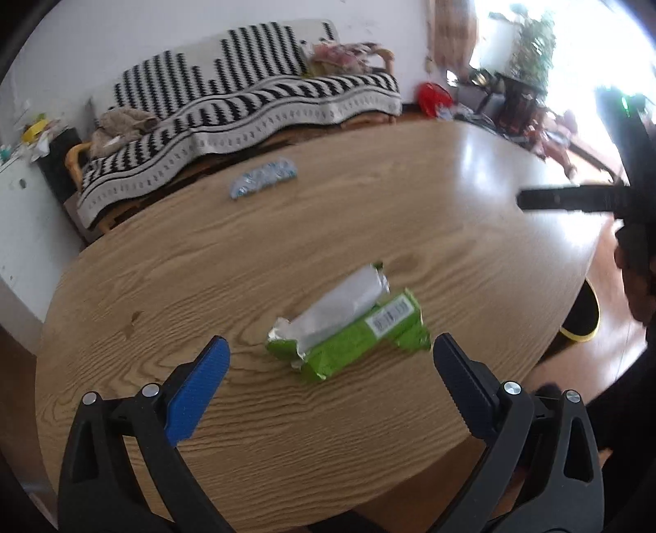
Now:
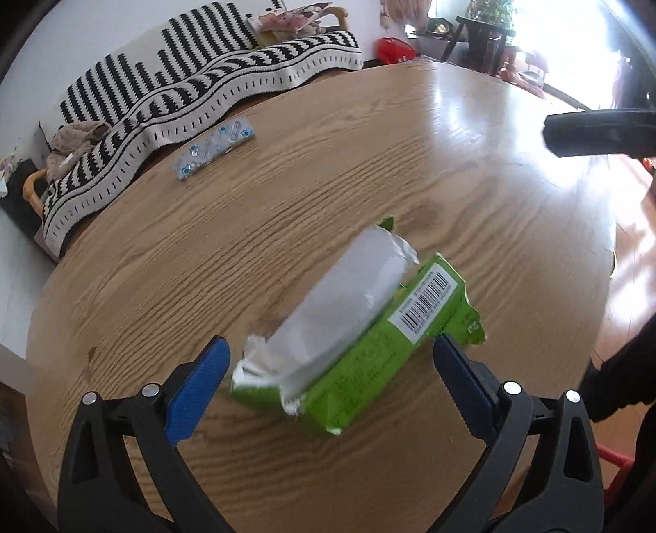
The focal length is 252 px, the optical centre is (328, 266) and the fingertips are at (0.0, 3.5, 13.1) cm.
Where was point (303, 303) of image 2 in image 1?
[316, 303]
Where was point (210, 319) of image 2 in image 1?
[248, 306]
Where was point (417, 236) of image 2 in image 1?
[399, 276]
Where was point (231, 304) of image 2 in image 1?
[266, 299]
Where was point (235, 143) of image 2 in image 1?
[281, 179]
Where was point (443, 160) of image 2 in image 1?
[439, 222]
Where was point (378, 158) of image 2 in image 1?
[389, 213]
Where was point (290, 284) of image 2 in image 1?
[308, 292]
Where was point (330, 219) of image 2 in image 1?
[343, 255]
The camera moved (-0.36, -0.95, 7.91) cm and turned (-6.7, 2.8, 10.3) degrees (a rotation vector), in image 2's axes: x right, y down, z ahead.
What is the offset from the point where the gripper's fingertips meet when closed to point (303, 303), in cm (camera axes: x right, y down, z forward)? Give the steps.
Same point in image 1: (316, 303)
Lens distortion: small
With the camera's turn undone = (316, 303) rotated by (6.7, -2.8, -10.3) degrees = (308, 276)
Parallax in y = 276 - 303 = -27 px
Pixels from centre = 276 - 266 = 10 px
Depth = (focal length × move down - pixels from centre × move ahead) / parallax = (252 × (-0.95) - 10 × 7.91) / (-27) = (-239.4 - 79.1) / (-27) = -318.5 / (-27) = 11.8 cm
Right of the camera = (x - centre x) × depth / focal length = (303 - 328) × 11.8 / 252 = -1.2 cm
Down from the camera = (y - centre y) × depth / focal length = (303 - 266) × 11.8 / 252 = 1.7 cm
Offset = (right, down, depth) - fingertips = (-1.2, 1.7, 11.8) - (0.0, 3.5, 13.1) = (-1.2, -1.8, -1.3) cm
Between the fingers? no
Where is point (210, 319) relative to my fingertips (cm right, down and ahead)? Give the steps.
Same point in image 1: (248, 306)
Lens distortion: too large to triangulate
Depth by eye ≈ 15.4 cm
Right of the camera ≈ -8.0 cm
Down from the camera ≈ 3.6 cm
Offset = (right, down, depth) - fingertips = (-8.0, 3.6, 15.4) - (0.0, 3.5, 13.1) = (-8.0, 0.1, 2.3) cm
Between the fingers? no
